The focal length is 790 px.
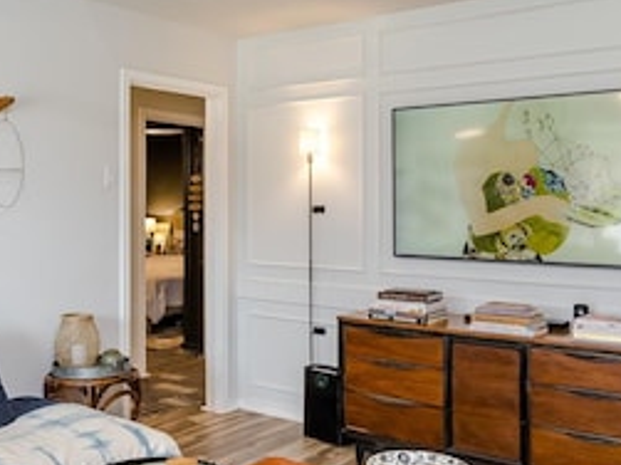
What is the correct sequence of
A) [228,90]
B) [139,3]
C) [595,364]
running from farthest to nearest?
[228,90]
[139,3]
[595,364]

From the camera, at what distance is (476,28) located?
443 centimetres

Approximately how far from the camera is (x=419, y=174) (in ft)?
15.2

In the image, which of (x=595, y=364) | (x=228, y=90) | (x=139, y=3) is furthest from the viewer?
(x=228, y=90)

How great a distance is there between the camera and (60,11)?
4005mm

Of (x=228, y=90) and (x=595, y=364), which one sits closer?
(x=595, y=364)

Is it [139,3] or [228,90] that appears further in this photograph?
[228,90]

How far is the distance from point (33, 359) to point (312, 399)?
5.41 feet

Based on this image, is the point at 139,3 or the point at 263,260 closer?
the point at 139,3

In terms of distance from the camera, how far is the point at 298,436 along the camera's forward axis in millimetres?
4765

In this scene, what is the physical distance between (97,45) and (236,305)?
201 centimetres

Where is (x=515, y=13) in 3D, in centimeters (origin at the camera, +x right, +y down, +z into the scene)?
(105, -116, 431)

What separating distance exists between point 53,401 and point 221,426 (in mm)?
1565

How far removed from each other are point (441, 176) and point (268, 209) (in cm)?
121

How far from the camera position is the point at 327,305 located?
501 cm

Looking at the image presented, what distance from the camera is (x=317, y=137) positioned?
4.95m

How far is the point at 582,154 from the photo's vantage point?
13.5 ft

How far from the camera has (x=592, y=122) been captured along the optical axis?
13.4 ft

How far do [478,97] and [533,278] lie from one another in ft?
3.28

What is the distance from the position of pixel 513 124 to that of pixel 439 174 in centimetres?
48

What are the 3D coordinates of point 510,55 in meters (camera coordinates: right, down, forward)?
(1.03, -0.94, 4.34)

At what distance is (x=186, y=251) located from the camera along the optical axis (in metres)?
7.33

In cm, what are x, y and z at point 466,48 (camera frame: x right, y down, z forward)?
(83, -102, 447)
